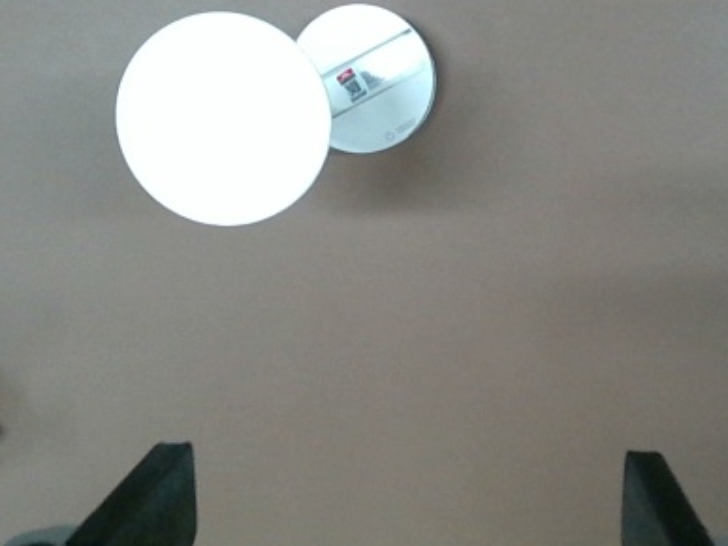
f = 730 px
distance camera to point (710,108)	22 inches
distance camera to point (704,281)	24 inches
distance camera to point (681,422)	25 inches
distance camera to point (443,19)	23 inches
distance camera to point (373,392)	27 inches
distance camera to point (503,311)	25 inches
